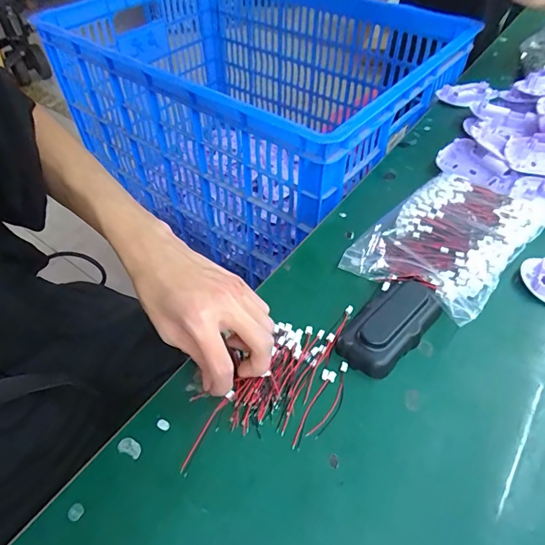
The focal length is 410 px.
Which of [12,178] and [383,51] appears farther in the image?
[383,51]

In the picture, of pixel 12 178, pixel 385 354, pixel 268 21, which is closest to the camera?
pixel 385 354

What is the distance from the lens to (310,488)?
0.981ft

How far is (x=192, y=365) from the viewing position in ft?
1.18

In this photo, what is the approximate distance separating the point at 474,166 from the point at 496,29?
1.588 feet

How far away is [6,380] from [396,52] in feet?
2.64

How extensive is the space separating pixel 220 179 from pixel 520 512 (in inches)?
21.00

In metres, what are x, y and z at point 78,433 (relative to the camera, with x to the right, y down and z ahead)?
(-0.178, 0.148, 0.373)

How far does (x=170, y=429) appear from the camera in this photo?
0.33 meters

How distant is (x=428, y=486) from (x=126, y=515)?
21.4 centimetres

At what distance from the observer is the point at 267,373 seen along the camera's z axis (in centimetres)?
34.3

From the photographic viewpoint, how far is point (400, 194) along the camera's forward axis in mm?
509

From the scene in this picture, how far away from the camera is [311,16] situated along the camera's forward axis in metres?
0.82

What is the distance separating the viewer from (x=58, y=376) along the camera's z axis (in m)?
0.38

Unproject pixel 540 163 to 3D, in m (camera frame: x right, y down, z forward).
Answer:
(0.309, -0.126, 0.480)

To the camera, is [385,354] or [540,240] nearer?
[385,354]

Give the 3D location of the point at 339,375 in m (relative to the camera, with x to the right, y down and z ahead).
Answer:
(0.056, 0.088, 0.353)

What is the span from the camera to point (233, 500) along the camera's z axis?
0.29 metres

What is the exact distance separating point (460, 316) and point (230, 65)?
3.023 feet

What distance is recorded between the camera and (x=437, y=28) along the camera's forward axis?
0.69 meters

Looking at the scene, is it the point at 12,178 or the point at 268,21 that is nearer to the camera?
the point at 12,178

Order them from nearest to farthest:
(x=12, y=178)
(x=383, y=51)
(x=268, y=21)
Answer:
(x=12, y=178) < (x=383, y=51) < (x=268, y=21)

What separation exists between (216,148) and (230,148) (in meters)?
0.03
